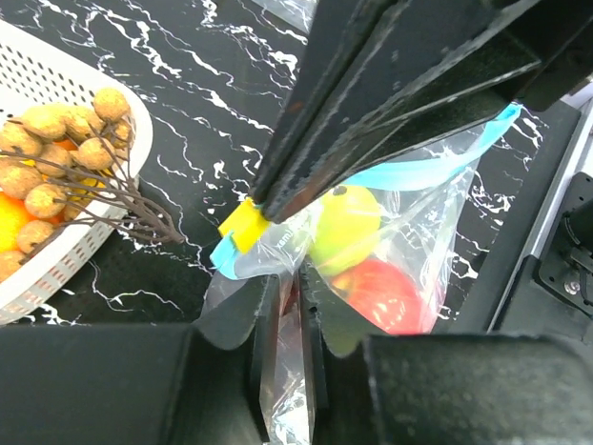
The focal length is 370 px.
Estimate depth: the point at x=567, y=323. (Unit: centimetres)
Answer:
38.0
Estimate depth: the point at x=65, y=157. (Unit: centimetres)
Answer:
26.2
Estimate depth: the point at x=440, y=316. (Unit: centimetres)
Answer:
36.2
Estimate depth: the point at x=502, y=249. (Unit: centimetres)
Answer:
42.0
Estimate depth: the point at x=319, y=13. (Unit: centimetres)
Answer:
7.8
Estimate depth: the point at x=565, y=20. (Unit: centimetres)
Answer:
7.8
